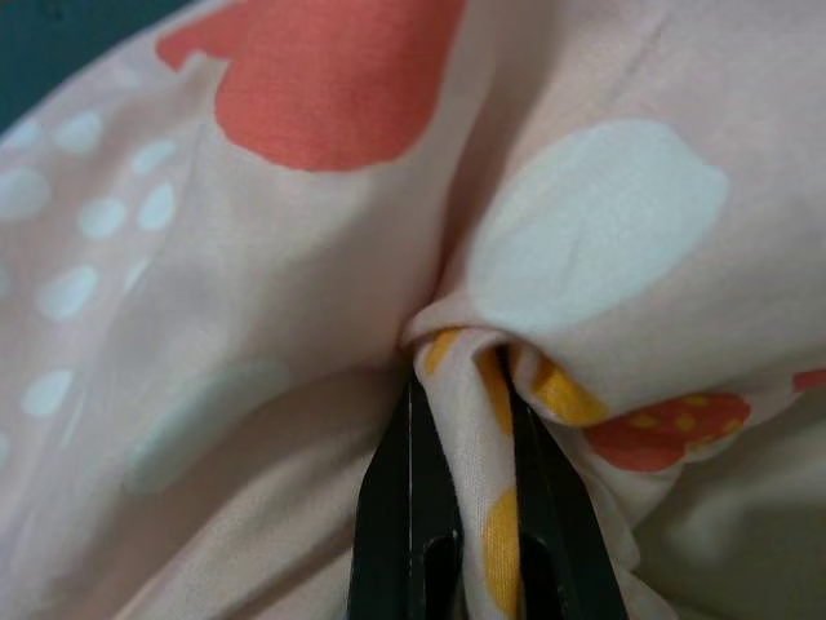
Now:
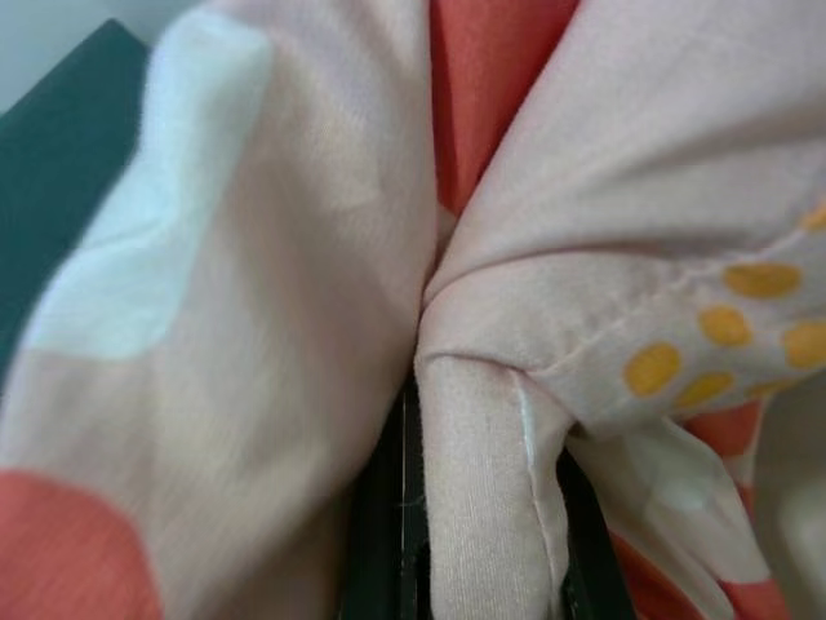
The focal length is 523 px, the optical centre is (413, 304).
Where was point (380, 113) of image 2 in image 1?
out of view
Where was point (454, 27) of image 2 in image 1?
out of view
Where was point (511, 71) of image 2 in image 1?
out of view
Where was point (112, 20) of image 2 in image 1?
out of view
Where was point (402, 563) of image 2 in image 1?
on the gripper
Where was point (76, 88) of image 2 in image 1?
out of view
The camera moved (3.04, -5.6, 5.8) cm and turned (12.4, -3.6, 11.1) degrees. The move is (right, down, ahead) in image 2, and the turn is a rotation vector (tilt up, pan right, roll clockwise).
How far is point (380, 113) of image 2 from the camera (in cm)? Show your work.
Same point in image 1: out of view, so can't triangulate
Depth ~ 7.6 cm
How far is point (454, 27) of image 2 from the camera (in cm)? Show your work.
Same point in image 1: out of view, so can't triangulate
Depth ~ 7.8 cm
